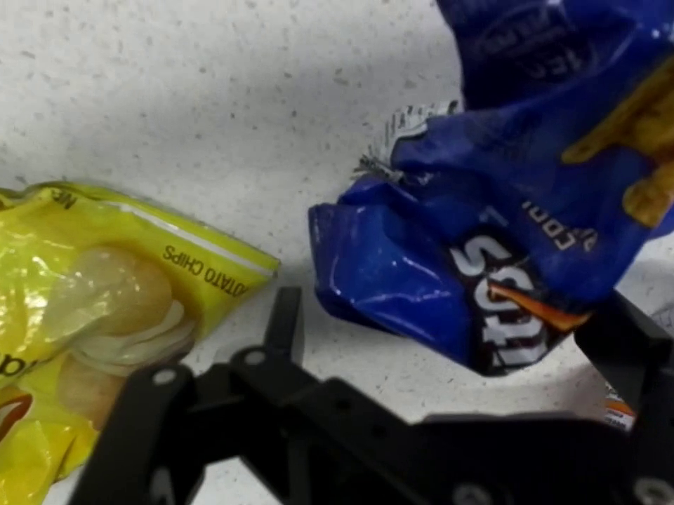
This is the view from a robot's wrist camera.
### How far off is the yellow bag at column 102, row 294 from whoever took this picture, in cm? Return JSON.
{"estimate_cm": 16.5}

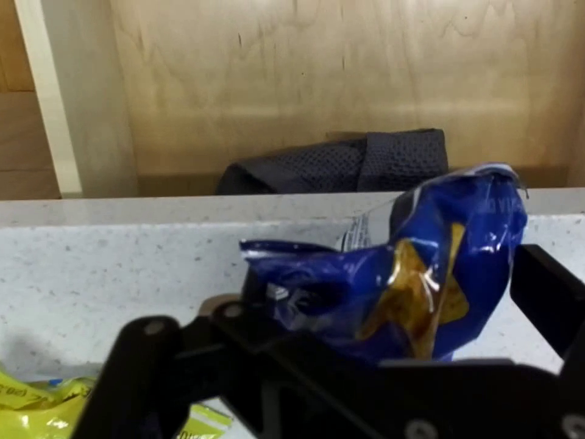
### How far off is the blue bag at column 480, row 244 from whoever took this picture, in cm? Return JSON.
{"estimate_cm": 14.2}

